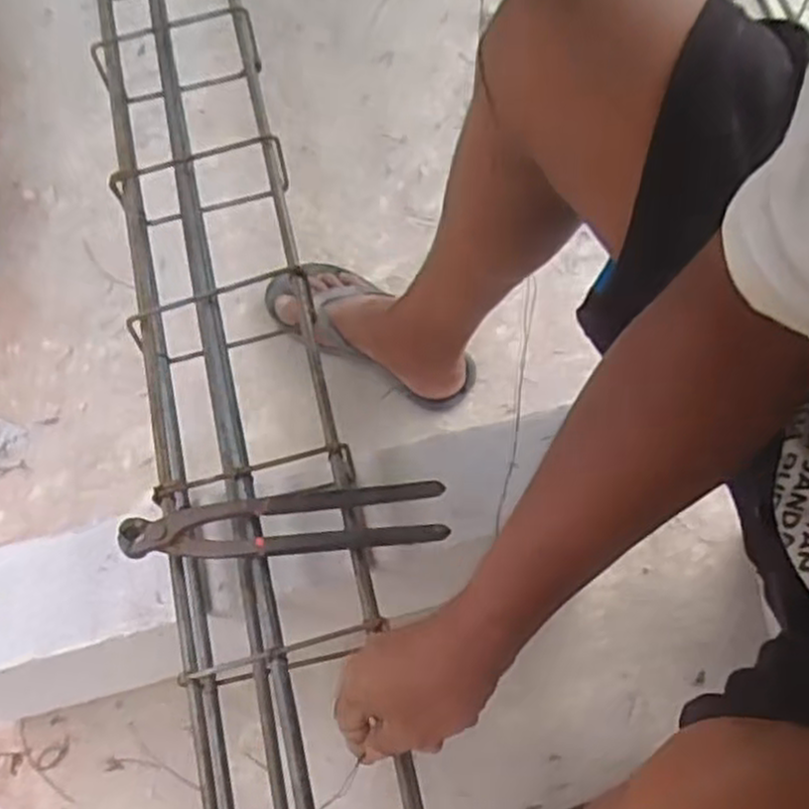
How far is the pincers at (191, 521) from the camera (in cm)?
54.1
